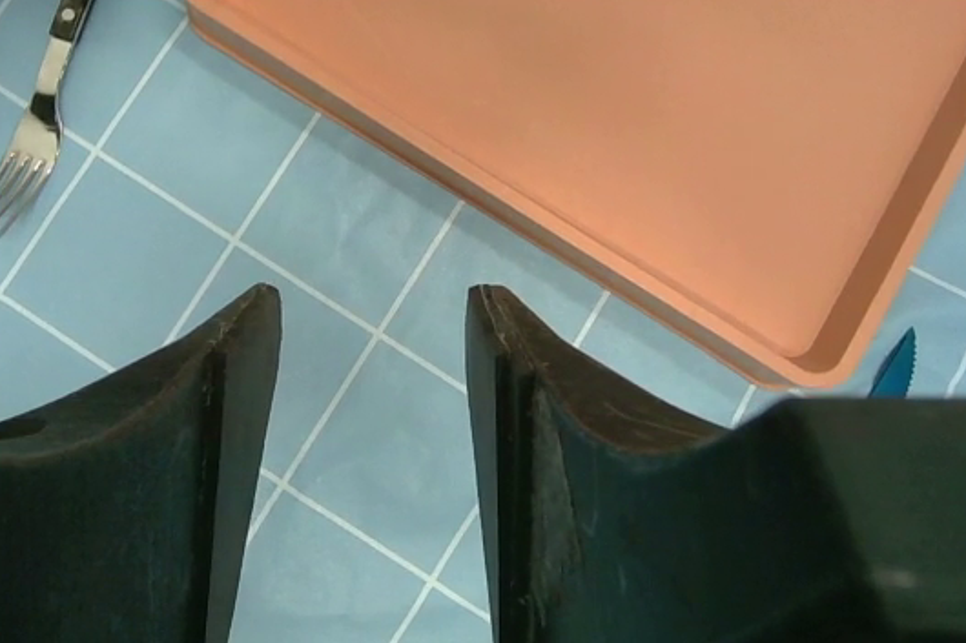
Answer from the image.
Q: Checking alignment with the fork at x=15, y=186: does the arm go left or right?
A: left
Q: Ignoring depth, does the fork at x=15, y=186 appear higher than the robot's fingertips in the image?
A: yes
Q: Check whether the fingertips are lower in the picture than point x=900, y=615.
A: no
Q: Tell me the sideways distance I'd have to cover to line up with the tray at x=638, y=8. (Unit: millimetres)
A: right by 121
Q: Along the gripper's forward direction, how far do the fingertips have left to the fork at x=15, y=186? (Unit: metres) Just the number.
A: 0.151
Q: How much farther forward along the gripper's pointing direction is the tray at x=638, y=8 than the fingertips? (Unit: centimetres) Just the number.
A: 21.2
